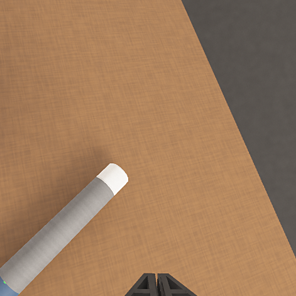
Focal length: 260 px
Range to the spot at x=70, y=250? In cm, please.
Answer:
Roughly 14.6 centimetres
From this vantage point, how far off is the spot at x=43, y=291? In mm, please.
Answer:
Roughly 135 millimetres
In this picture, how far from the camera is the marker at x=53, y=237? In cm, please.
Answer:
Roughly 13.2 centimetres
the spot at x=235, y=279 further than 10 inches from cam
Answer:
No
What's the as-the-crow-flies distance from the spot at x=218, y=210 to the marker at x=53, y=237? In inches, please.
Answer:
Roughly 4.4 inches
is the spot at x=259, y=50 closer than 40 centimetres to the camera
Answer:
No
